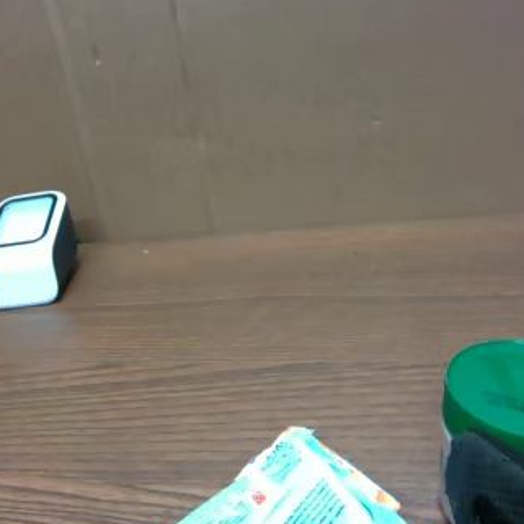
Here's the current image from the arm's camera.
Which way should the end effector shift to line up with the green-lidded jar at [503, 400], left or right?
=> Right
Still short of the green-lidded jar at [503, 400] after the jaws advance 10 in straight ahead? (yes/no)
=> No
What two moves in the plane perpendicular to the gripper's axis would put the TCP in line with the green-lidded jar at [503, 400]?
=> Right by 5.1 in / down by 3.0 in
